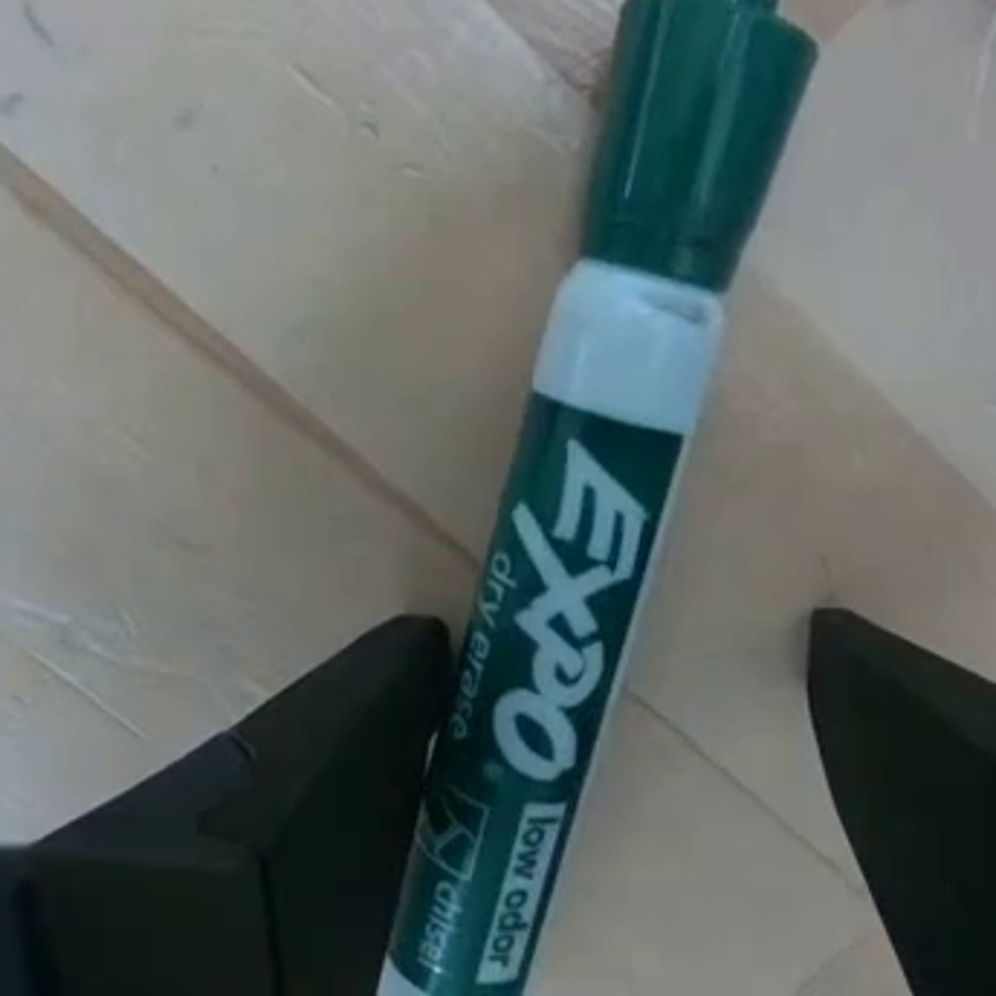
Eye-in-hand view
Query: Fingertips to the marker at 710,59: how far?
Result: About 6.3 centimeters
